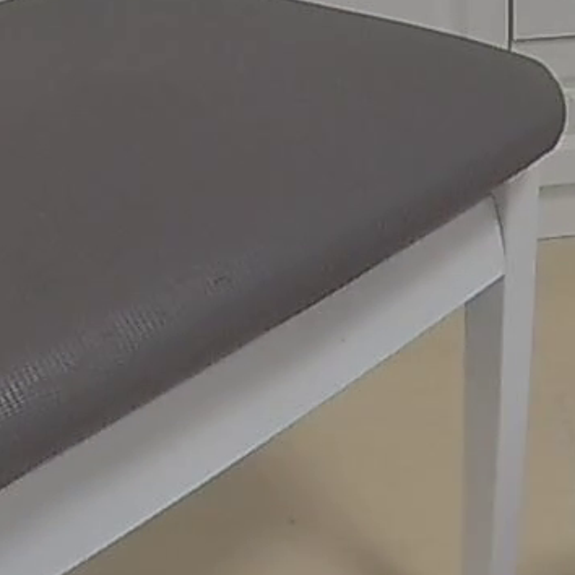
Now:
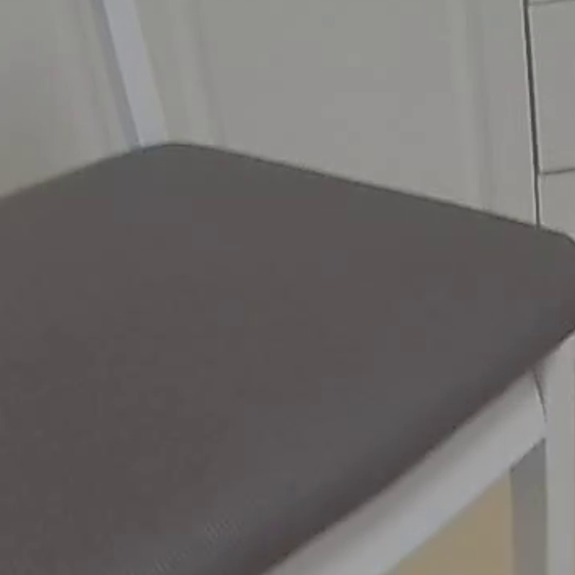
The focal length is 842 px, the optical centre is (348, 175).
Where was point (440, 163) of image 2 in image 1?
[412, 22]
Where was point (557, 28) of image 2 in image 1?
out of view
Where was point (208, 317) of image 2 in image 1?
[150, 123]
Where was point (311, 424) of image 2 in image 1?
[248, 223]
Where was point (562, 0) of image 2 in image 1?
out of view
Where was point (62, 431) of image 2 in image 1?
out of view
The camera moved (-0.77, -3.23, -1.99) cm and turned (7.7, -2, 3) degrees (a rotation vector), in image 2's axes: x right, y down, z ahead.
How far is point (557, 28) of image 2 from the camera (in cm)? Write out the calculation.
Same point in image 1: out of view, so can't triangulate
Depth by eye ≈ 83.8 cm
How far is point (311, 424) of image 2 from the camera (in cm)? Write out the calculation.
Same point in image 1: (248, 223)
Lens distortion: too large to triangulate
Depth by eye ≈ 27.3 cm
